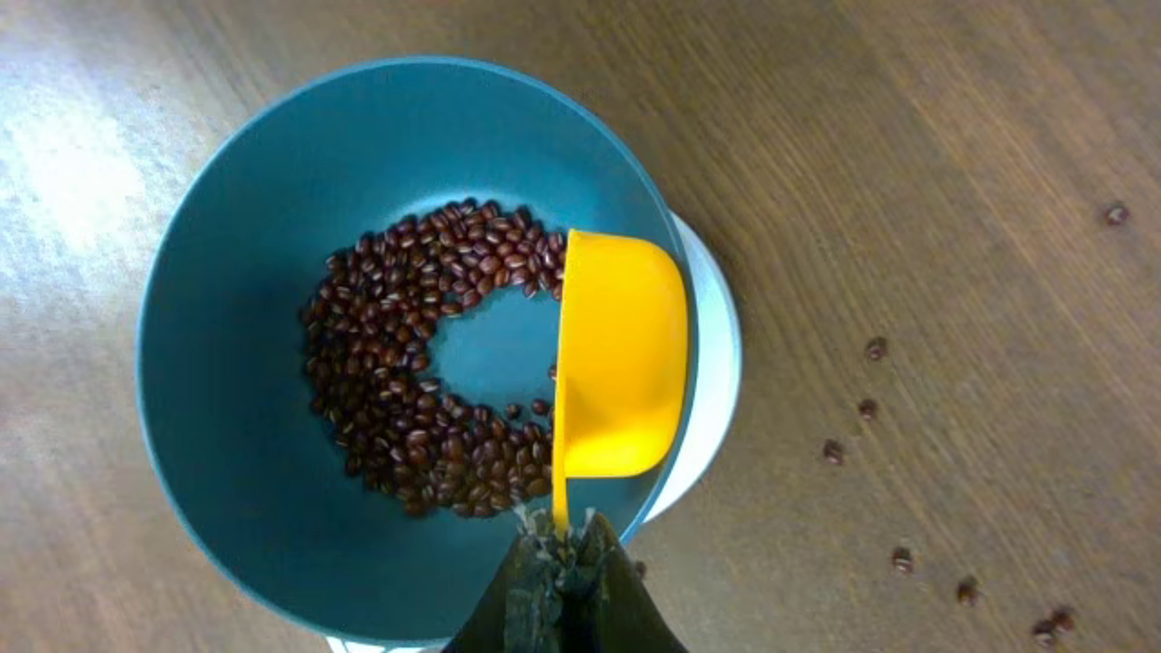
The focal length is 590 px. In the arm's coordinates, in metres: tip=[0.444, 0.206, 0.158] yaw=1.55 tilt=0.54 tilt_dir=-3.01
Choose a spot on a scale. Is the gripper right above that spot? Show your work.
Scale: at (719, 332)
Where the gripper would land: (609, 443)
Offset right in the picture ≈ 0.043 m
Offset up in the picture ≈ 0.046 m
Picture right, in the arm's axes = (cos(yaw), sin(yaw)) = (cos(1.55), sin(1.55)) = (0.021, 1.000)
Picture up, in the arm's axes = (-sin(yaw), cos(yaw)) = (-1.000, 0.021)
Move = offset right * picture right + offset up * picture up = 0.043 * (0.021, 1.000) + 0.046 * (-1.000, 0.021) = (-0.045, 0.044) m
New position = tip + move = (0.444, 0.206) + (-0.045, 0.044) = (0.399, 0.250) m
Length of the move = sqrt((-0.045)^2 + 0.044^2) = 0.063 m
Lined up (within 0.02 m)? 0.063 >= 0.02, so no
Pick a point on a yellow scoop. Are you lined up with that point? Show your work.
Yellow scoop: at (623, 350)
Where the gripper would land: (609, 443)
Offset right in the picture ≈ 0.008 m
Offset up in the picture ≈ 0.034 m
Picture right, in the arm's axes = (cos(yaw), sin(yaw)) = (cos(1.55), sin(1.55)) = (0.021, 1.000)
Picture up, in the arm's axes = (-sin(yaw), cos(yaw)) = (-1.000, 0.021)
Move = offset right * picture right + offset up * picture up = 0.008 * (0.021, 1.000) + 0.034 * (-1.000, 0.021) = (-0.034, 0.009) m
New position = tip + move = (0.444, 0.206) + (-0.034, 0.009) = (0.410, 0.215) m
Length of the move = sqrt((-0.034)^2 + 0.009^2) = 0.035 m
Lined up (within 0.02 m)? 0.035 >= 0.02, so no
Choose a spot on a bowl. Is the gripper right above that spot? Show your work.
Bowl: at (412, 133)
Where the gripper would land: (609, 443)
Offset right in the picture ≈ -0.066 m
Offset up in the picture ≈ 0.114 m
Picture right, in the arm's axes = (cos(yaw), sin(yaw)) = (cos(1.55), sin(1.55)) = (0.021, 1.000)
Picture up, in the arm's axes = (-sin(yaw), cos(yaw)) = (-1.000, 0.021)
Move = offset right * picture right + offset up * picture up = -0.066 * (0.021, 1.000) + 0.114 * (-1.000, 0.021) = (-0.115, -0.064) m
New position = tip + move = (0.444, 0.206) + (-0.115, -0.064) = (0.329, 0.142) m
Length of the move = sqrt((-0.115)^2 + (-0.064)^2) = 0.132 m
Lined up (within 0.02 m)? 0.132 >= 0.02, so no
